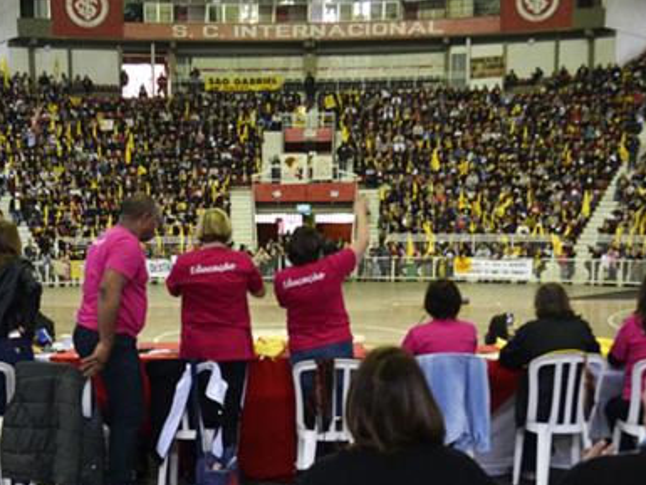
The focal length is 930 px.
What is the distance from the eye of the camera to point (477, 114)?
3478 cm

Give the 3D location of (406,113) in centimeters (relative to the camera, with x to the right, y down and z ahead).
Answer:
(310, -481, 3508)

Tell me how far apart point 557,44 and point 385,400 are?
125 ft

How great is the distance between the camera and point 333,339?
5.39 meters

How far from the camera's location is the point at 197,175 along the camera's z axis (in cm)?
3103

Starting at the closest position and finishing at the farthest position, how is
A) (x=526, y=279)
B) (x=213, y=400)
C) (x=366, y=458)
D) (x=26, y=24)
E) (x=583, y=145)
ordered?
(x=366, y=458) < (x=213, y=400) < (x=526, y=279) < (x=583, y=145) < (x=26, y=24)

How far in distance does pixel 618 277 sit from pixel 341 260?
20.4 metres

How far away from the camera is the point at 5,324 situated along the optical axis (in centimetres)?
533

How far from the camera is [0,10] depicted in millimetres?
37679

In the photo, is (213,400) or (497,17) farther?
(497,17)

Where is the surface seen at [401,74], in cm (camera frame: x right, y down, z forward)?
(330, -708, 3974)

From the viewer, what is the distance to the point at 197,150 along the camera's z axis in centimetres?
3286

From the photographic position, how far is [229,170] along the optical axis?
3187 cm

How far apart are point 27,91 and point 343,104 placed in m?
12.3

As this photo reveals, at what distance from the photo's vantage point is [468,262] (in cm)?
2609

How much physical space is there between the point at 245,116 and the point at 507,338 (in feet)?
96.3

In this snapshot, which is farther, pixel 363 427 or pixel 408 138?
pixel 408 138

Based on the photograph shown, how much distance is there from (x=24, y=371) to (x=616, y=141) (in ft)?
94.0

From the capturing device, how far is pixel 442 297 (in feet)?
18.0

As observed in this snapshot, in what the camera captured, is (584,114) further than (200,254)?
Yes

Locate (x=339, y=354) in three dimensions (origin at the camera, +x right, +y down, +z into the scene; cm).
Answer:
(9, 65, 542)

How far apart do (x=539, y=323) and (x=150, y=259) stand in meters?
21.4

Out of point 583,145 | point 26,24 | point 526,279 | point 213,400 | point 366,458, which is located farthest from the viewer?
point 26,24
